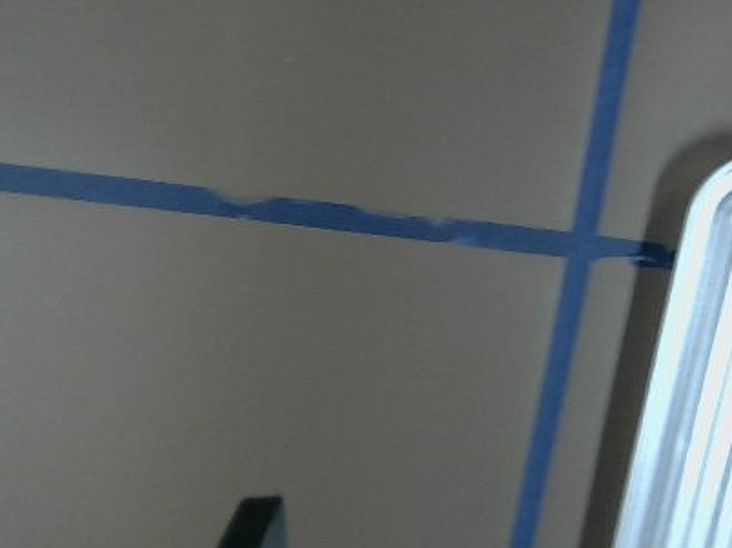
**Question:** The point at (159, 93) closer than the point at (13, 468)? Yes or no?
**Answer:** Yes

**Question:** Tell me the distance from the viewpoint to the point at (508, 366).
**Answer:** 31.9cm

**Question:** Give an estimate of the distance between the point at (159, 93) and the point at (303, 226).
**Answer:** 6.6cm

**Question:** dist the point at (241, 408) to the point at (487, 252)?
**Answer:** 10.9cm

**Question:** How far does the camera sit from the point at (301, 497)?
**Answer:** 33.8cm

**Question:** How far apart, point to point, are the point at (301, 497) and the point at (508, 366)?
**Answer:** 9.5cm

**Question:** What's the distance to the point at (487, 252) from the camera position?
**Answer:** 30.5cm

